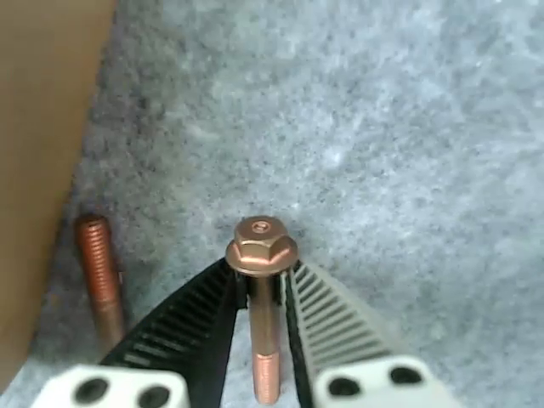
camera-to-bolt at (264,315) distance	12cm
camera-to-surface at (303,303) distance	10cm
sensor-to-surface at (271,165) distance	11cm
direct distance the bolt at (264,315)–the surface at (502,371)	9cm
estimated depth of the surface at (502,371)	13cm
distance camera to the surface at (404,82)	10cm
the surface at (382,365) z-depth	8cm
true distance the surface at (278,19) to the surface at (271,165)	4cm
